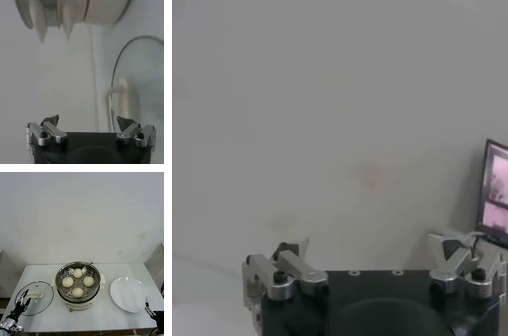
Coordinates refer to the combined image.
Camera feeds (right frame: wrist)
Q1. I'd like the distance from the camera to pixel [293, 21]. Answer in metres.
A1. The camera is 0.706 m from pixel [293, 21].

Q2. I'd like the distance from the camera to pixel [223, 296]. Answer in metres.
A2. The camera is 0.562 m from pixel [223, 296].

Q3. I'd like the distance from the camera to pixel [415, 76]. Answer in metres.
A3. The camera is 0.741 m from pixel [415, 76].

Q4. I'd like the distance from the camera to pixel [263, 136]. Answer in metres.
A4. The camera is 0.690 m from pixel [263, 136].

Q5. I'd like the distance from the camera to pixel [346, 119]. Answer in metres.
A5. The camera is 0.717 m from pixel [346, 119].

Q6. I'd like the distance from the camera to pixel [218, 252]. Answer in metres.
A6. The camera is 0.675 m from pixel [218, 252].

